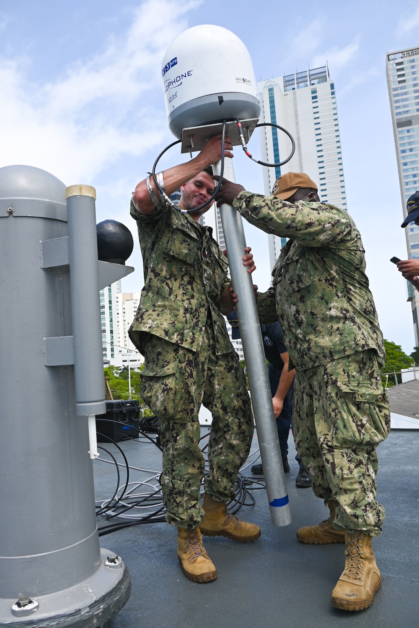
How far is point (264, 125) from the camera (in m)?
2.46
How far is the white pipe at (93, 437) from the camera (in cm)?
136.0
